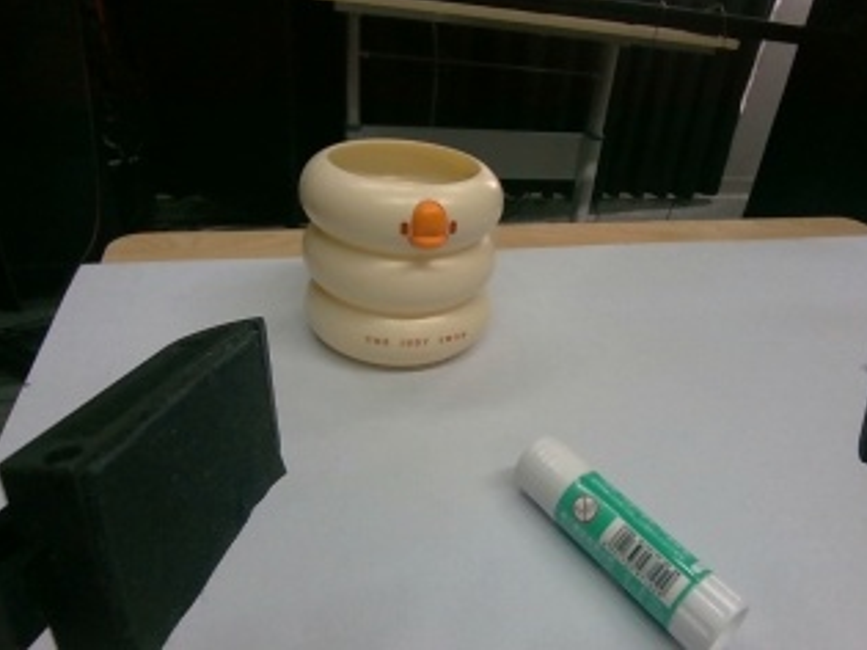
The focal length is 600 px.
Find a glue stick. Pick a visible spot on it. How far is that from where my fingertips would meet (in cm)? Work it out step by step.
Where the fingertips would meet: at (563, 360), depth ≈ 11.4 cm
Glue stick: at (694, 607), depth ≈ 19.5 cm
Forward = object depth - fingertip depth = 19.5 - 11.4 = 8.1 cm
Right of the fingertips ≈ 5.0 cm
Down from the fingertips ≈ 8.6 cm
Total distance = sqrt(forward^2 + right^2 + down^2) = sqrt(8.1^2 + 5.0^2 + 8.6^2) = 12.8 cm
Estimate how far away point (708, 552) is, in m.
0.240
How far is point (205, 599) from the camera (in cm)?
19.6
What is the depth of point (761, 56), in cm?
249.8
